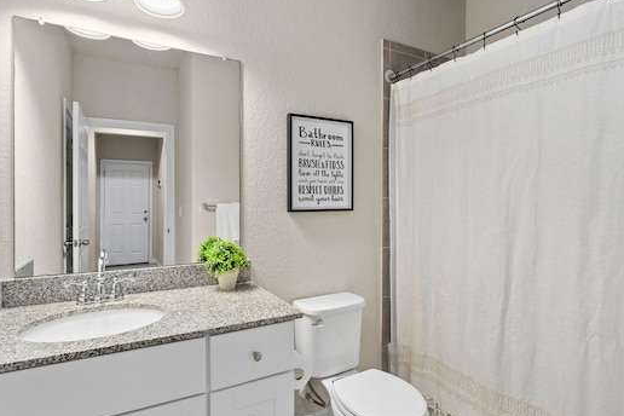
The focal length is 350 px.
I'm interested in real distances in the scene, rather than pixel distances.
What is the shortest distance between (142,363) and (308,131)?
1.30 meters

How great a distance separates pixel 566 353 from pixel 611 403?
173mm

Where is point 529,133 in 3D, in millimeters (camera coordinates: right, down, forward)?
(863, -297, 1436)

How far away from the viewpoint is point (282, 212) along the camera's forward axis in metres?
1.80

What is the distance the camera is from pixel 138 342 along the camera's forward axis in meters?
0.98

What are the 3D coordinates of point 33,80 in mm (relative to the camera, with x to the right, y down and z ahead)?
(-1059, -484, 1274)

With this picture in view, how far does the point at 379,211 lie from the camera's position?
6.96 ft

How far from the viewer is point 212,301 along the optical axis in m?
1.37

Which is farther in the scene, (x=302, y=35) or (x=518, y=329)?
(x=302, y=35)

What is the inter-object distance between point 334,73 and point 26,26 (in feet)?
4.51

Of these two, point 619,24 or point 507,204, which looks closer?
point 619,24

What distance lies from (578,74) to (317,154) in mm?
1112

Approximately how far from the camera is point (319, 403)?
1855 mm

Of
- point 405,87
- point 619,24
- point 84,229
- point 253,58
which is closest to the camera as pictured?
point 619,24

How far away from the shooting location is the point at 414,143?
1973 mm

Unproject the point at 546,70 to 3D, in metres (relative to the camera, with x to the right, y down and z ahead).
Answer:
(0.89, -0.53, 1.38)

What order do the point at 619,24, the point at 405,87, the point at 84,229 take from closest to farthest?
the point at 619,24
the point at 84,229
the point at 405,87

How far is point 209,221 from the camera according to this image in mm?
1613

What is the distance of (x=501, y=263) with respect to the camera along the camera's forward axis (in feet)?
5.05

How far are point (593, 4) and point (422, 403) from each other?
160 cm

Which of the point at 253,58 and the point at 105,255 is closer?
the point at 105,255

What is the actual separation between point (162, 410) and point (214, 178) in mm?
947

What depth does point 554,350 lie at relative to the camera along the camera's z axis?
1364 millimetres
